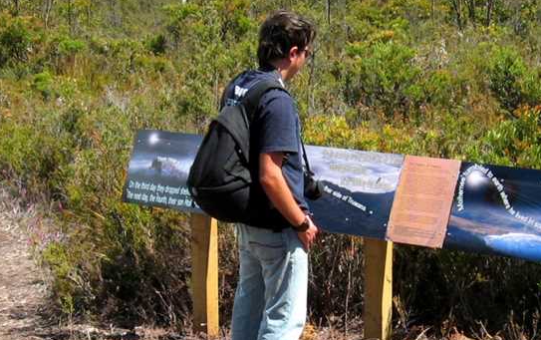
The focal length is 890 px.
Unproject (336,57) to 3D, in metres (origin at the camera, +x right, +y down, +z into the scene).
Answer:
(0.88, -1.50, 11.88)

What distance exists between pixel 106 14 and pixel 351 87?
19131mm

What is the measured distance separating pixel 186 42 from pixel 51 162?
8.11m

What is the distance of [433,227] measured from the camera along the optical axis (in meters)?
3.53

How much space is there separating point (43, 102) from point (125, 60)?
412cm

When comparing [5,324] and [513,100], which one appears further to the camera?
[513,100]

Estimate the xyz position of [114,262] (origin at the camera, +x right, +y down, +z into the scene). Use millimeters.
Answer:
(-858, 509, 4836)

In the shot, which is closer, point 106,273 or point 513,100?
point 106,273

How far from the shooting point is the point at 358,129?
516 cm

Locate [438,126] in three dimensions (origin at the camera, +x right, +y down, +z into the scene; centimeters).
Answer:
(109, -29, 582)

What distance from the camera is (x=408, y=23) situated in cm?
1861

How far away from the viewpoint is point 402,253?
13.8 feet

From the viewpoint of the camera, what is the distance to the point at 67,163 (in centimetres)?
700

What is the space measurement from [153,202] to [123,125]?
1.62m

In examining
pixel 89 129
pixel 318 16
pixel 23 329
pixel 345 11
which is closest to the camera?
pixel 23 329

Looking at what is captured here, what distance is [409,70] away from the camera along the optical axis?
8.65 metres

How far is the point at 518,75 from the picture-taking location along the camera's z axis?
6769mm

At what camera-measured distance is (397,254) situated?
4.23 m

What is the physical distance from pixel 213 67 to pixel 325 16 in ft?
34.6

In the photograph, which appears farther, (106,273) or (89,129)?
(89,129)

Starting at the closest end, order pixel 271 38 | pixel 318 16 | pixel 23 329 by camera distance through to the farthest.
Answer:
pixel 271 38, pixel 23 329, pixel 318 16

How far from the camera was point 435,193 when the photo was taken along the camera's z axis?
3591 millimetres

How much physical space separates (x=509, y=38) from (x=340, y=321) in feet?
36.9
